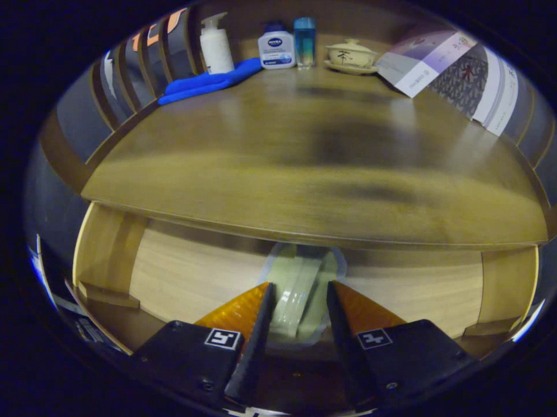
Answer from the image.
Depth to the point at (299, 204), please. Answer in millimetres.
78 millimeters.

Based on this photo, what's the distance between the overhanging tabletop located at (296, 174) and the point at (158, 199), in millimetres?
80 millimeters.

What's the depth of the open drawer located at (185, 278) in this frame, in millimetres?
185 millimeters.

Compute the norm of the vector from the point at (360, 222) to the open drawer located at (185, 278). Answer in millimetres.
204 millimeters.

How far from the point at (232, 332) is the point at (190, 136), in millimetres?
150 millimeters.

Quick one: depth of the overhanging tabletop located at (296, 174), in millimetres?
87 millimeters.

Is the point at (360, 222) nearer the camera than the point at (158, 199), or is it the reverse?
The point at (360, 222).

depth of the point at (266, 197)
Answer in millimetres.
82 millimeters.

